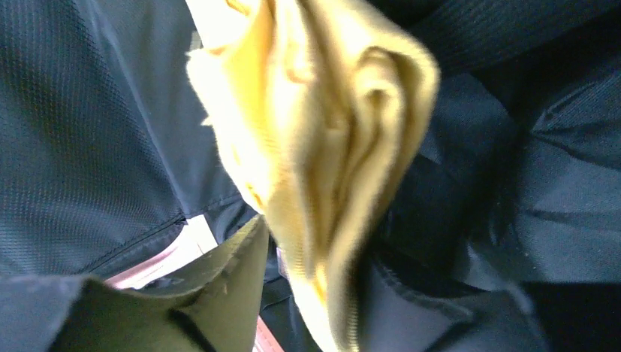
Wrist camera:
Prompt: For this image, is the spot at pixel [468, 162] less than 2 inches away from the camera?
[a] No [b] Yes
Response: a

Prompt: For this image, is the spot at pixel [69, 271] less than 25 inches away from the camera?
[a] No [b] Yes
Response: b

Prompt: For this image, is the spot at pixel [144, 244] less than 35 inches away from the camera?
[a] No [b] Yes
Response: b

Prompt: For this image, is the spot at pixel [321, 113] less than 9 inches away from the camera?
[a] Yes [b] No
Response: a

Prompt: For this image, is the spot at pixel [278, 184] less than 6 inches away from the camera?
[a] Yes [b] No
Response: a

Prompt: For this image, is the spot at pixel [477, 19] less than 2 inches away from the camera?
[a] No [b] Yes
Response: a

